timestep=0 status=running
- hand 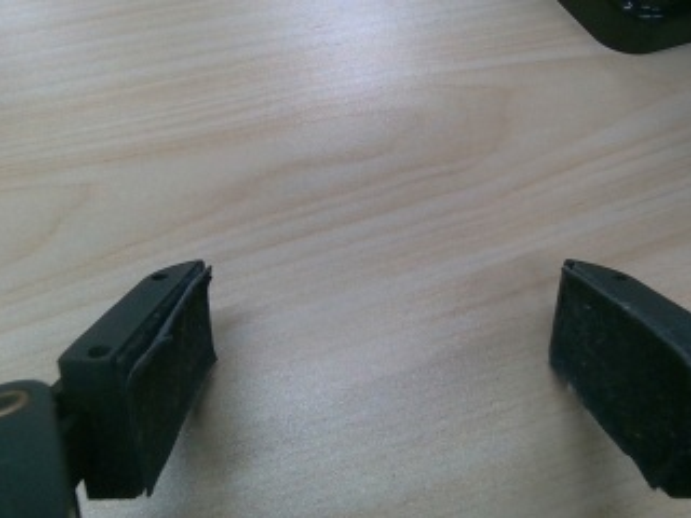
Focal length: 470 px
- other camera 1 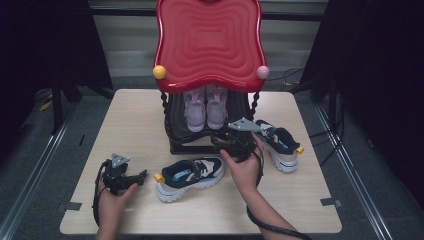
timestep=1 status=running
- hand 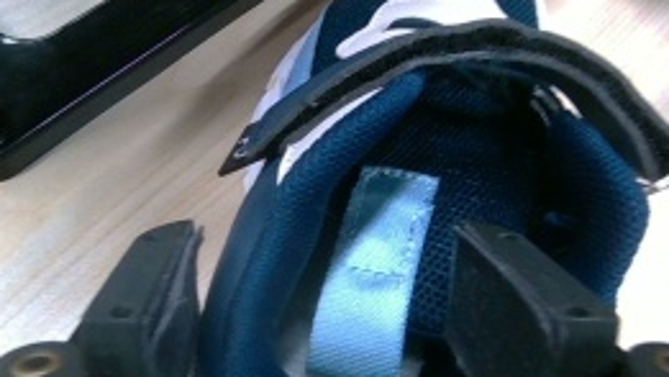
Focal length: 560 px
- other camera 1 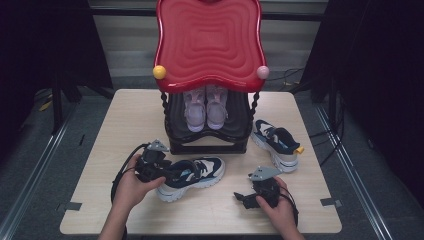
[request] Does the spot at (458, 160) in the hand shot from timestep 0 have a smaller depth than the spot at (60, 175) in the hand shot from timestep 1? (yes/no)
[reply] Yes
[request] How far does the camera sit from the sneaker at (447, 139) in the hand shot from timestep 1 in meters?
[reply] About 0.144 m
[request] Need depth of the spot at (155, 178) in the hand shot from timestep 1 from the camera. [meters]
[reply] About 0.181 m
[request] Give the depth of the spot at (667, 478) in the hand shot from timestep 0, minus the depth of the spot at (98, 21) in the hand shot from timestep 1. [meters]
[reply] -0.125 m
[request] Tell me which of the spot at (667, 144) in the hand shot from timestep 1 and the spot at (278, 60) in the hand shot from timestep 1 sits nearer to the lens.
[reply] The spot at (667, 144) in the hand shot from timestep 1
